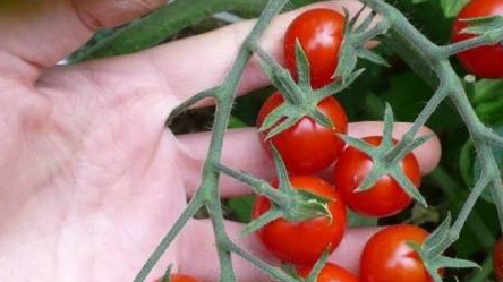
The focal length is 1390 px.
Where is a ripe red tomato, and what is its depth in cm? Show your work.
Location: (305, 230)
Endpoints: (269, 249), (341, 201)
Size in the image = sqrt((341 - 269)^2 + (249 - 201)^2) = 87 px
Physical size: about 2.6 cm
Distance from the camera = focal length * physical size / size in the image = 1390 * 2.6 / 87 = 41.5 cm
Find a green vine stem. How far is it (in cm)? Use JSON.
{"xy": [227, 246], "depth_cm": 38.6}
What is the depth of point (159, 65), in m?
0.46
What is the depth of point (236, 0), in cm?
46.6
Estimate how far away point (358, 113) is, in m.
0.53
